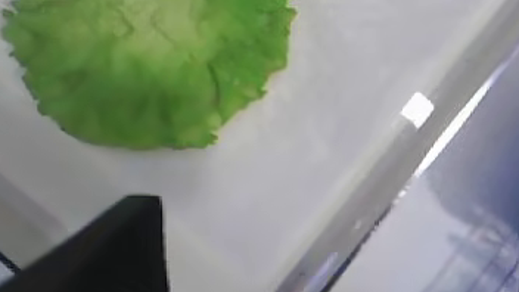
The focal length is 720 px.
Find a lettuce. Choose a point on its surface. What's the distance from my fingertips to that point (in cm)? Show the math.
Where the fingertips would meet: at (352, 235), depth ≈ 12.2 cm
Lettuce: at (149, 15), depth ≈ 29.1 cm
Ahead = object depth − fingertip depth = 29.1 − 12.2 = 16.9 cm
Right of the fingertips ≈ -8.2 cm
Down from the fingertips ≈ -5.5 cm
Distance = √(ahead² + right² + down²) = √(16.9² + (-8.2)² + (-5.5)²) = 19.6 cm
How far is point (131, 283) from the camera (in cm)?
10.4
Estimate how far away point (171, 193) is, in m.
0.300
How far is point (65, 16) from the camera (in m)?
0.290
